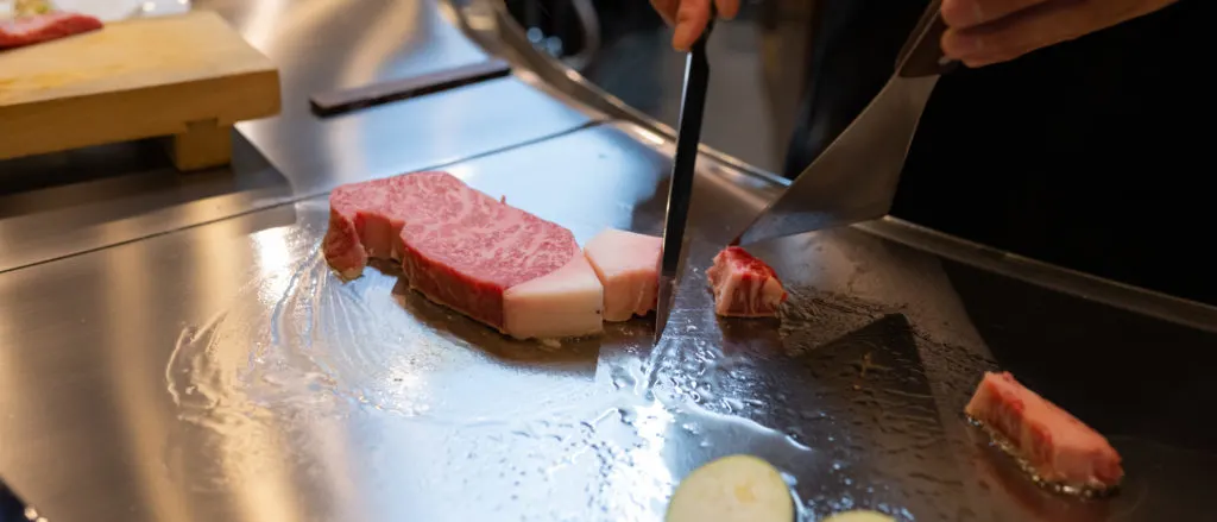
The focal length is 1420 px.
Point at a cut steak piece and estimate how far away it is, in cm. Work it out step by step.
Location: (466, 252)
Opposite edges: (330, 199), (600, 306)
Size in the image = √((600 − 330)² + (306 − 199)²) = 290 px
Actual size ≈ 15.7 cm
Depth = focal length × actual size / size in the image = 1420 × 15.7 / 290 = 76.9 cm
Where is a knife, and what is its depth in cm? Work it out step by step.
Location: (681, 177)
Opposite edges: (657, 344), (711, 10)
Size in the image = √((711 − 657)² + (344 − 10)²) = 338 px
Actual size ≈ 18.1 cm
Depth = focal length × actual size / size in the image = 1420 × 18.1 / 338 = 76.0 cm
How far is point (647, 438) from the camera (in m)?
0.674
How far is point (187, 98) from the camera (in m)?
0.826
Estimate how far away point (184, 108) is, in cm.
82.9
